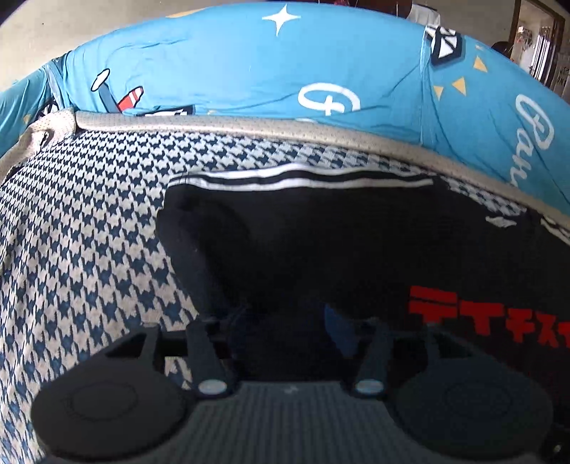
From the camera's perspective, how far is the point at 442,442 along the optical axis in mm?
37

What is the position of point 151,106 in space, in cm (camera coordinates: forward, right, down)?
(34.0, -22.2, -22.5)

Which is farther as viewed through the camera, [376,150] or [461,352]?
[376,150]

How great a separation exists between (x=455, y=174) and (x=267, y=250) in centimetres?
24.3

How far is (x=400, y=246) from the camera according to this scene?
0.192 m

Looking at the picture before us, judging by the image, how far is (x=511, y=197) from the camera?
9.87 inches

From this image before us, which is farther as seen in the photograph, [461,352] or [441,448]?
[461,352]

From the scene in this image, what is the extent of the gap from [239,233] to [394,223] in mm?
123

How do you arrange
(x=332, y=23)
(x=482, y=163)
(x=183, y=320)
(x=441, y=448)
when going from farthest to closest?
1. (x=482, y=163)
2. (x=332, y=23)
3. (x=183, y=320)
4. (x=441, y=448)

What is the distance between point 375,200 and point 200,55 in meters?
0.307

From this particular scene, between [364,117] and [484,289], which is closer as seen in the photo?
[484,289]

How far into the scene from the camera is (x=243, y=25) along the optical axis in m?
0.251

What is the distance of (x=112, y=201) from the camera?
22.8cm

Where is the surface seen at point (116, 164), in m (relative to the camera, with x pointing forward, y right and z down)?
(0.267, -0.217, -0.103)

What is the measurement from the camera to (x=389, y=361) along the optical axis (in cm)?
7.1

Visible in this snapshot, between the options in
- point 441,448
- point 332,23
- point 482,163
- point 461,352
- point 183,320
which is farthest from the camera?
point 482,163

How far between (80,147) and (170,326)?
35.0 centimetres

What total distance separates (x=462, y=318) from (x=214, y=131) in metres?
0.332

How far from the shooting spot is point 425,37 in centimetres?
21.0

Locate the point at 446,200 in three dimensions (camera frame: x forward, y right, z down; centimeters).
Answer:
(21.8, 14.7, -4.3)

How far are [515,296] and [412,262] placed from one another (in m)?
0.109

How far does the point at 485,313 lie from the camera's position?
159 mm

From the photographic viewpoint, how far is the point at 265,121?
0.308 meters
